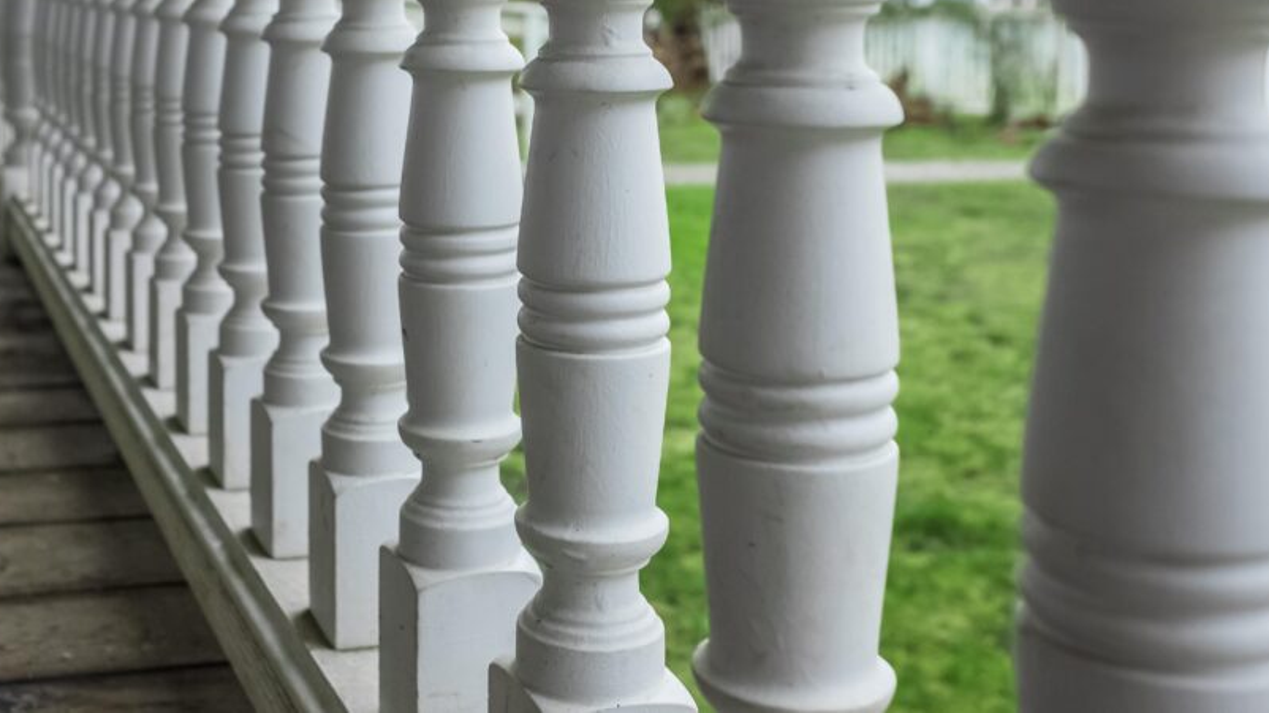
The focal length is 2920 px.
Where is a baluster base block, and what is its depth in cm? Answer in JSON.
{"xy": [350, 550], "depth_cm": 227.7}
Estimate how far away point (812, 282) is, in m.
2.056
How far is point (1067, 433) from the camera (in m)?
2.001
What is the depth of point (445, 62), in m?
2.191
